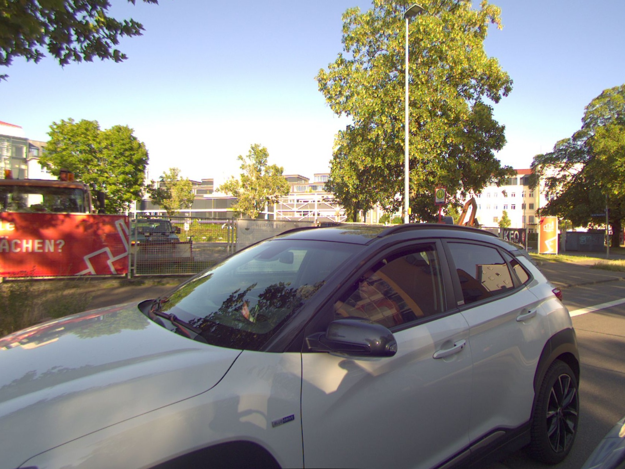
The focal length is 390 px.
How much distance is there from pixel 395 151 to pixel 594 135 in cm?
1476

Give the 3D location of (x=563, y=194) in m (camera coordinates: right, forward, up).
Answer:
(24.83, 37.85, 3.80)

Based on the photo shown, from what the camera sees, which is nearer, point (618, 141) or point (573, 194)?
point (618, 141)

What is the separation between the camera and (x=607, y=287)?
39.1ft

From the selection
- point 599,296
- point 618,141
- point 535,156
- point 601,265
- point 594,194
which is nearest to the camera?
point 599,296

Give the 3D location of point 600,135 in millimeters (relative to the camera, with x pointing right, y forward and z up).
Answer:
(15801, 20943, 5251)

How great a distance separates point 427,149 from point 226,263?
14.7 metres

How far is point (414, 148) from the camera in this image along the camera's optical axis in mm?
14521

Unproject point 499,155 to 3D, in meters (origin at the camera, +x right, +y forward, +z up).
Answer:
(8.15, 16.69, 3.31)

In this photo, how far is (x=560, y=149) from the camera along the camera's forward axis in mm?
40737

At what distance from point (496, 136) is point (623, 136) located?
1032 cm

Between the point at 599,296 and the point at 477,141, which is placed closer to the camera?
the point at 599,296

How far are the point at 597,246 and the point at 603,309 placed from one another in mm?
31125

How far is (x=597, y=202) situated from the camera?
110 ft

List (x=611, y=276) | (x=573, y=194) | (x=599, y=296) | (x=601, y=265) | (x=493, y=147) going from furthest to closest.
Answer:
1. (x=573, y=194)
2. (x=601, y=265)
3. (x=493, y=147)
4. (x=611, y=276)
5. (x=599, y=296)

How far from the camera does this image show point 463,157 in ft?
48.4

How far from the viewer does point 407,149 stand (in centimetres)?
1446

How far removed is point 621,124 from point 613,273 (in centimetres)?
940

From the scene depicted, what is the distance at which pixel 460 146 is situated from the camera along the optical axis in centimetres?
1563

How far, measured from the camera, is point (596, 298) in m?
9.76

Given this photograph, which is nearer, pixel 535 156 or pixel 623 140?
pixel 623 140

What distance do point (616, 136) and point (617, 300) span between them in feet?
51.1

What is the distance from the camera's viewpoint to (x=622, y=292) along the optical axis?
10788 millimetres
